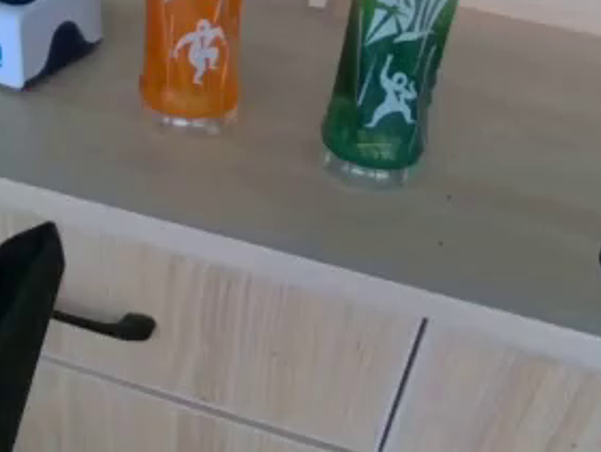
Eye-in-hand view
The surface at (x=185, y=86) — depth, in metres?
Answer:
0.456 m
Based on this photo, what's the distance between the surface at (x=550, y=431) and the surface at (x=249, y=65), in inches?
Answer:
14.9 in
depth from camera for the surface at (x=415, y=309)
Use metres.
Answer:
0.402 m
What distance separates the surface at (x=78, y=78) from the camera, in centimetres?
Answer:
55.2 cm
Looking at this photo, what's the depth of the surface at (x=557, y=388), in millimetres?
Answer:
404 mm
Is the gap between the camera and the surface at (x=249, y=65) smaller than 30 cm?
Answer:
no
